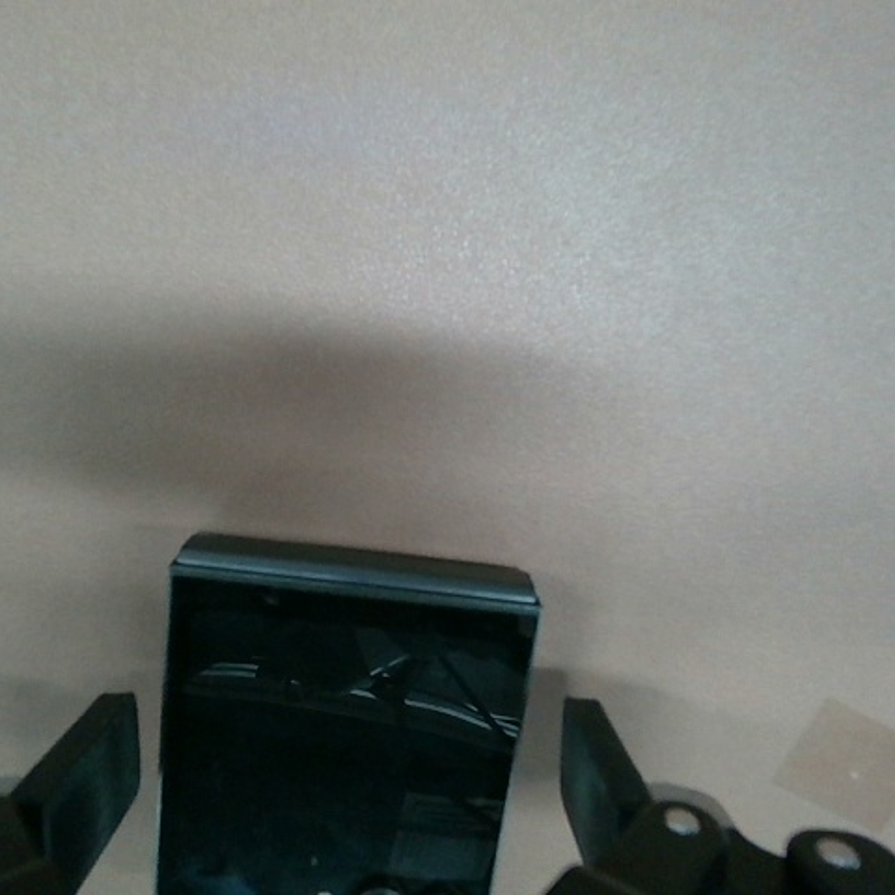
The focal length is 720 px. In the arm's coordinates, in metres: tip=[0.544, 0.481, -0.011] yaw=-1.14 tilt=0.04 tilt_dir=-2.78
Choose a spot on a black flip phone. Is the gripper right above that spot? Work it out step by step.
Black flip phone: pixel (344, 746)
Spot straight below the gripper: (356, 713)
Gap right in the image ≈ -0.001 m
Gap up in the image ≈ 0.006 m, ignoring height (the point only appears below the landing spot because of the viewpoint)
Image right, in the arm's axes = (cos(yaw), sin(yaw)) = (cos(-1.14), sin(-1.14)) = (0.418, -0.909)
Image up, in the arm's axes = (-sin(yaw), cos(yaw)) = (0.909, 0.418)
Move = gap right · image right + gap up · image up = -0.001 · (0.418, -0.909) + 0.006 · (0.909, 0.418) = (0.005, 0.003) m
New position = tip + move = (0.544, 0.481) + (0.005, 0.003) = (0.549, 0.484) m
Distance to move = √(0.005² + 0.003²) = 0.006 m
Lined up (within 0.02 m)? 0.006 < 0.02, so yes
